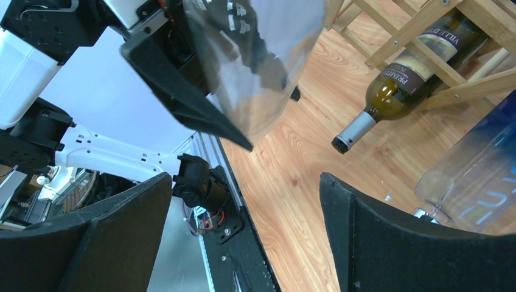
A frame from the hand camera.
Does the left side of the frame lie nearer to the wine rack seen at (491, 13) than the right side does? Answer: no
Coming at the dark green wine bottle seen at (405, 83) from the side nearest the gripper: is that from the left or right in the image? Answer: left
